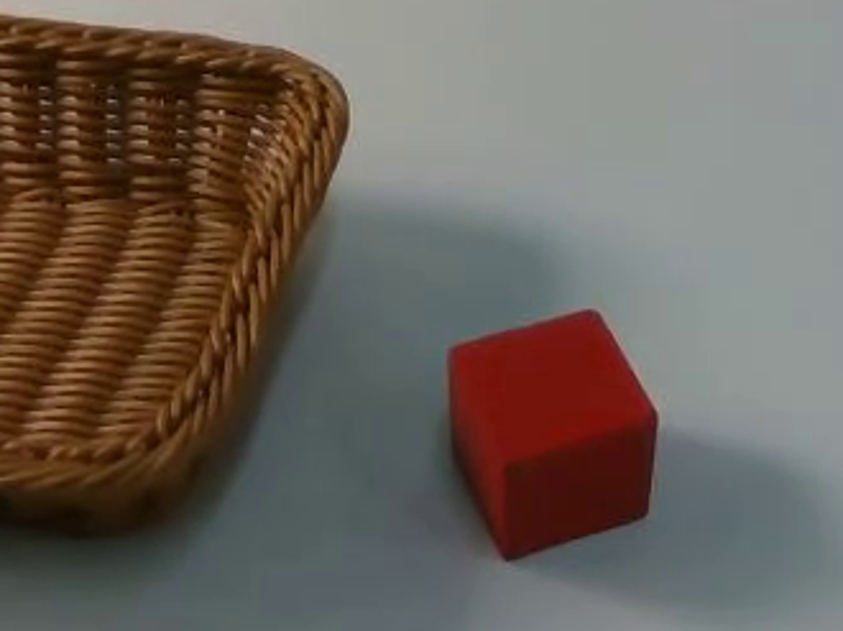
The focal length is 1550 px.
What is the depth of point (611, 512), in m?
0.477
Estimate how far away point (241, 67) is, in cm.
54.0
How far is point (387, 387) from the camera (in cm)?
52.7
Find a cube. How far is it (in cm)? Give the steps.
Location: (550, 435)
Edge pixels: (522, 327), (586, 534)
Apparent span = sqrt((586 - 522)^2 + (534 - 327)^2) = 217 px
Real span ≈ 6.7 cm
Depth = focal length * real span / apparent span = 1550 * 6.7 / 217 = 47.9 cm
